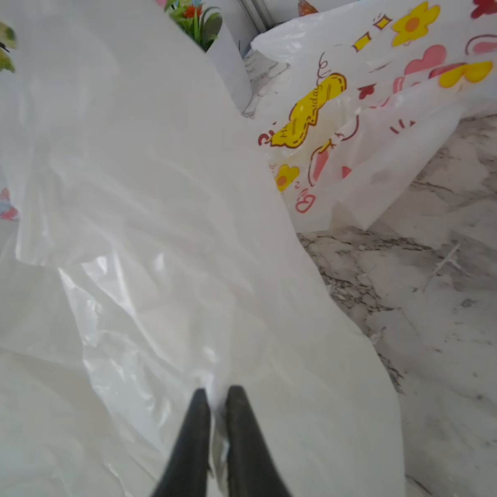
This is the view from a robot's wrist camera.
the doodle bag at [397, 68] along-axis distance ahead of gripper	0.22 metres.
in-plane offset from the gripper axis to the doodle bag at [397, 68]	0.16 metres to the right and 0.11 metres up.
